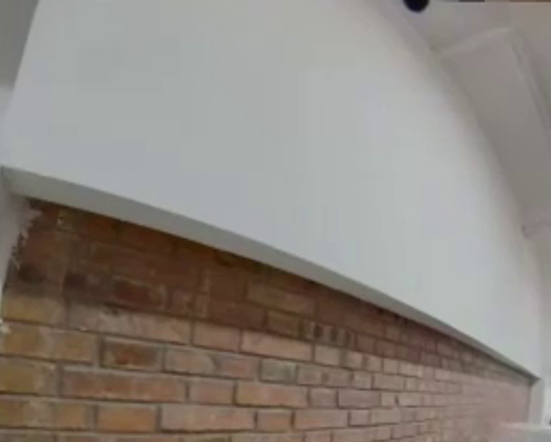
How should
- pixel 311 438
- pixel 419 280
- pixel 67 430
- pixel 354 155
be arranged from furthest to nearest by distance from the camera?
pixel 419 280 → pixel 354 155 → pixel 311 438 → pixel 67 430

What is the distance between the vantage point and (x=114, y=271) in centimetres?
52.3

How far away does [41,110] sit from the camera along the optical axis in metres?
0.382

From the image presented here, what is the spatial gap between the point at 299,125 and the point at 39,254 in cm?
57.8

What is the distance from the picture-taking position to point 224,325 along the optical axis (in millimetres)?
645

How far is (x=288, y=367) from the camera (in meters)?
0.732

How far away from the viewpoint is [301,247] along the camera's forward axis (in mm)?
641

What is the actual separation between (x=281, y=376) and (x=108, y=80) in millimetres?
688

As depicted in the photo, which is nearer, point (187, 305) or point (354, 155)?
point (187, 305)

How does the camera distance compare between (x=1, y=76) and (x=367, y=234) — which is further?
(x=367, y=234)

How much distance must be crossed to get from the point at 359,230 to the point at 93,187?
0.593 meters

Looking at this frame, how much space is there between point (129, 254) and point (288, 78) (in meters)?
0.528

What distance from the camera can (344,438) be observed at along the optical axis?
2.665ft

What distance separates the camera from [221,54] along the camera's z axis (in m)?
0.653

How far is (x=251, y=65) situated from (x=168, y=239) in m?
0.402

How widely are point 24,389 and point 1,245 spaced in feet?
0.774

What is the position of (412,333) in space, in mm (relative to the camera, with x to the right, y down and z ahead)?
(546, 397, 1215)

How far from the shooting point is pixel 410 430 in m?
1.090

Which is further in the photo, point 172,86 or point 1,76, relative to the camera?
point 172,86

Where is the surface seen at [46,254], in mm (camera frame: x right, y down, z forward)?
(-371, 31, 452)

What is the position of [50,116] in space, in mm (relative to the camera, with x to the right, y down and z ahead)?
(-285, -163, 387)

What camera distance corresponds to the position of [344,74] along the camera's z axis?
0.990m

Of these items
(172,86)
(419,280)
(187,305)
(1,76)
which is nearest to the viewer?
(1,76)
